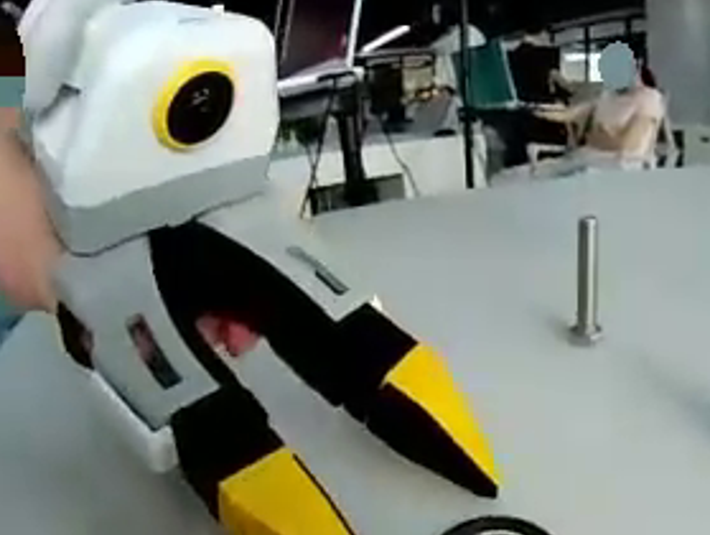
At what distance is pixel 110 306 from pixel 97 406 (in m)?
0.15

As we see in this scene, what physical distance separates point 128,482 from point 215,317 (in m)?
0.08

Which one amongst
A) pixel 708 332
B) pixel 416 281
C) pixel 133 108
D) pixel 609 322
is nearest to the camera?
pixel 133 108

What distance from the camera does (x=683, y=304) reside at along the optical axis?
26.1 cm

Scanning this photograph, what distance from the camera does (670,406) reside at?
17.0cm

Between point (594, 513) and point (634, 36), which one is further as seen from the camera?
point (634, 36)

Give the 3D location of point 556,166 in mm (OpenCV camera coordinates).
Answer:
(819, -439, 2110)

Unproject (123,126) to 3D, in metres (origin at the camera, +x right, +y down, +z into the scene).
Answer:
(-0.055, -0.033, 0.113)

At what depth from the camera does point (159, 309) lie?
0.14 meters

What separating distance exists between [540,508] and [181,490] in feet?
0.41

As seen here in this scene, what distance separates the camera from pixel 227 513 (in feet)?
0.40

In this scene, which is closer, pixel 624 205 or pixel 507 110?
pixel 624 205

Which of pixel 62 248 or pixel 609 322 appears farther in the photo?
pixel 609 322

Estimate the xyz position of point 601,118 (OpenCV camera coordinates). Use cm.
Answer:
(102.6, -67.8, 208.9)

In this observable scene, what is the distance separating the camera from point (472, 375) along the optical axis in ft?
0.73

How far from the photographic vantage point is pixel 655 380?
19.0 cm

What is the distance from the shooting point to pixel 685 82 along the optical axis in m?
4.14

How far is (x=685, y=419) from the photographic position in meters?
0.16

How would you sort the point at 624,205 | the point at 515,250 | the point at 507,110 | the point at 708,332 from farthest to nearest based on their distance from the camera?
1. the point at 507,110
2. the point at 624,205
3. the point at 515,250
4. the point at 708,332

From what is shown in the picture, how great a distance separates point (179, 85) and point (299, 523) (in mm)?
105

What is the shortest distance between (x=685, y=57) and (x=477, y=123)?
3692 millimetres

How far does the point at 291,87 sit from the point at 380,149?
147.6 cm

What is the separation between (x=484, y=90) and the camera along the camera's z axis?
1812 millimetres
